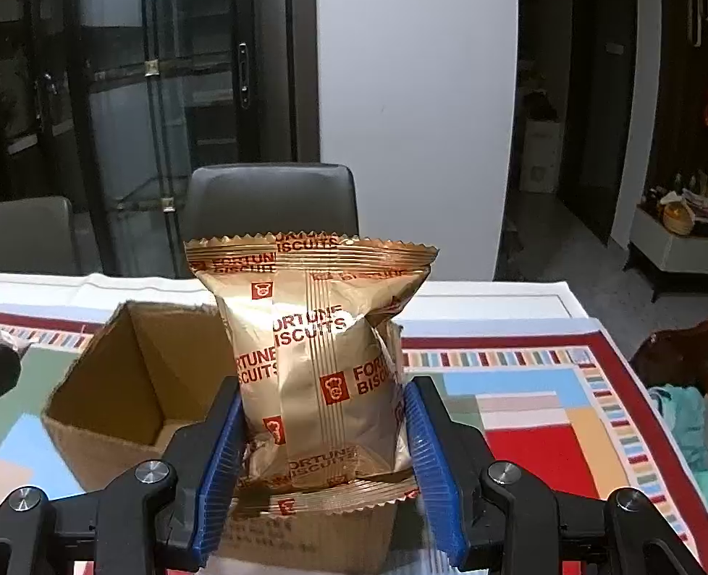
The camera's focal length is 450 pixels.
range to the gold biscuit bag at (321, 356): 9.7 cm
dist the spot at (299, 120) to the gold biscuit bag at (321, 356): 128.7 cm
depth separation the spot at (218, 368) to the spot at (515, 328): 21.4 cm
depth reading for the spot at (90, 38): 120.6 cm
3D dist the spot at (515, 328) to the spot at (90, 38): 160.9 cm
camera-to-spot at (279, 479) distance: 10.0 cm
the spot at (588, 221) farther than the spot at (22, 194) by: 113.9 cm
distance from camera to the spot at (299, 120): 126.6 cm
